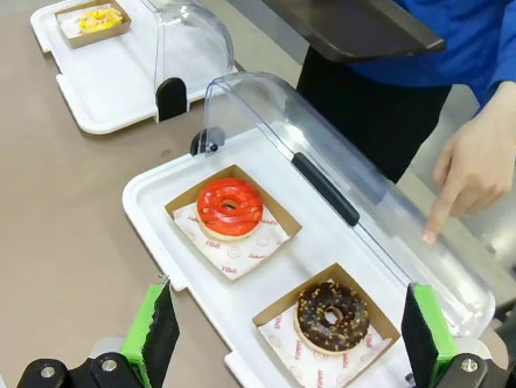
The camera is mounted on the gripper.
width (the red donut at (229, 208)) - 9.0 cm
true distance the brown card tray at (266, 326) to the chocolate donut at (330, 314) - 8.0 cm
